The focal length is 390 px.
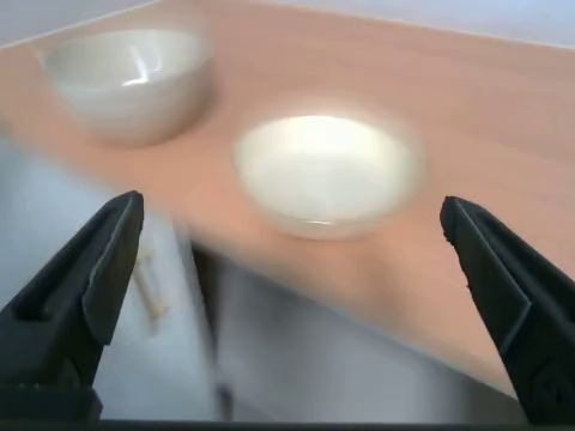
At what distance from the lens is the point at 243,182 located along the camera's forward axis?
0.874ft

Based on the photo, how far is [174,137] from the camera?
0.317 m

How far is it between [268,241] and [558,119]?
288mm

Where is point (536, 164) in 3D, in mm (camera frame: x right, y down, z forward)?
(182, -37, 293)

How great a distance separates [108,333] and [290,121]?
249 millimetres

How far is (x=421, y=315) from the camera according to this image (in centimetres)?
19.5

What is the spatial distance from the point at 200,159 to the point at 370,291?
16.3 centimetres

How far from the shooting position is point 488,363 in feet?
0.604

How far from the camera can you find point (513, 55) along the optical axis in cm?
46.1

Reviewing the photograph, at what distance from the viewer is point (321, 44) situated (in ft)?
1.598

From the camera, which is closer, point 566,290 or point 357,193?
point 566,290

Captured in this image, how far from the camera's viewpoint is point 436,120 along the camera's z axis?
341 millimetres

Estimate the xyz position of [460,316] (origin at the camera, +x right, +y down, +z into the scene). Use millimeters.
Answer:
(85, 50, 195)

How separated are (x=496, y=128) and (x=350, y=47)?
0.222 metres

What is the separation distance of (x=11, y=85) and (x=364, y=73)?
0.382 meters

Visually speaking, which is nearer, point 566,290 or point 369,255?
point 566,290

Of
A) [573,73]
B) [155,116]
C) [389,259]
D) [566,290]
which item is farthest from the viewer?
[573,73]

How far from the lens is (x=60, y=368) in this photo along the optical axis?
6.9 centimetres

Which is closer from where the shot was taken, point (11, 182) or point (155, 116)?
point (155, 116)

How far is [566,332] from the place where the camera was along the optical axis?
0.076 metres

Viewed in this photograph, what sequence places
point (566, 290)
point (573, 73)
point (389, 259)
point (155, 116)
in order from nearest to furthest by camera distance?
point (566, 290) < point (389, 259) < point (155, 116) < point (573, 73)

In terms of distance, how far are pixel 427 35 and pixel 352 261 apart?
423mm

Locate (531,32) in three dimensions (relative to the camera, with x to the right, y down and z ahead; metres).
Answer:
(0.334, -0.251, 0.547)
